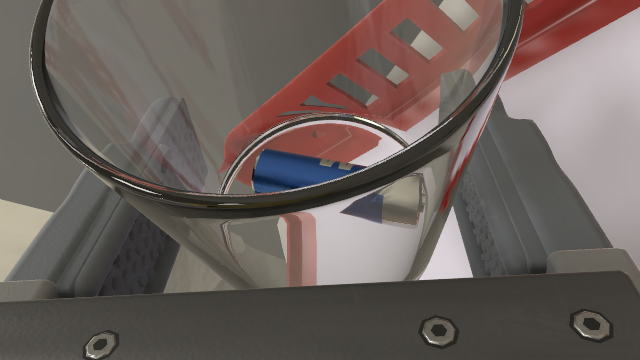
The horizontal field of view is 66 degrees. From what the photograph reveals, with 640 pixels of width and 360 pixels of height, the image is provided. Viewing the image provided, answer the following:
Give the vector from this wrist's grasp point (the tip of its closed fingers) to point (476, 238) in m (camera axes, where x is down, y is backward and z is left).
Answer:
(0.030, 0.036, -0.038)

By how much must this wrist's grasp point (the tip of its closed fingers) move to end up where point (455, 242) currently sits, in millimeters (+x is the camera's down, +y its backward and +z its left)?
(45, -70, -62)

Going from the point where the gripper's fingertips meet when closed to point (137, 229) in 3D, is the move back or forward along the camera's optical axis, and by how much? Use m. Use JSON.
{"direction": "back", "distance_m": 0.037}

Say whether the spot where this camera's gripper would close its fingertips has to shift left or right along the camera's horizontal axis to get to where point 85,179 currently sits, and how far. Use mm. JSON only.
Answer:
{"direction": "left", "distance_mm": 54}

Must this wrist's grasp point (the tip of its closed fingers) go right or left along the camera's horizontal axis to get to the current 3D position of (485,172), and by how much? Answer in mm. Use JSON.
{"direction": "right", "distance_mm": 35}

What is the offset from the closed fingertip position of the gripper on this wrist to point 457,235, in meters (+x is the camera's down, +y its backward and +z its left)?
(0.042, -0.070, -0.063)

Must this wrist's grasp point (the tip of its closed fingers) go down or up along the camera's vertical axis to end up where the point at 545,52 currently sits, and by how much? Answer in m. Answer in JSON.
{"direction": "up", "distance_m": 0.039}

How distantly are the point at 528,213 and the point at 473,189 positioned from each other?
0.027m

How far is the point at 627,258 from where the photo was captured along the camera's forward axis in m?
0.077

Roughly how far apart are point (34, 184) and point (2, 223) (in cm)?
264.8

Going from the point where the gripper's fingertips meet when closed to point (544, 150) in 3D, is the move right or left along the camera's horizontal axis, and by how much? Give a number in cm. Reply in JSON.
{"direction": "right", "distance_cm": 4.8}

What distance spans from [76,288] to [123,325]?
2.8 centimetres

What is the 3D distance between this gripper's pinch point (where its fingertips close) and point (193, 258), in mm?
2199

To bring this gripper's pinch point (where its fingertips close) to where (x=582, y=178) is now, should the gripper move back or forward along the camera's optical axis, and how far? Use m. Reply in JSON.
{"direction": "forward", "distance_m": 0.033}

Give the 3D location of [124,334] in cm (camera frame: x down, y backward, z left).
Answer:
(2.0, -6.6, 2.6)

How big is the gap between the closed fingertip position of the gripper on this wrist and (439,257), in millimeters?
106

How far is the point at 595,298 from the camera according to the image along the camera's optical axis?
0.062 metres

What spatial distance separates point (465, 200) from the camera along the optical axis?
0.128 metres

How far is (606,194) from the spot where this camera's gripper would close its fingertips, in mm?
108

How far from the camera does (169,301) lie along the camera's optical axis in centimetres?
6.9
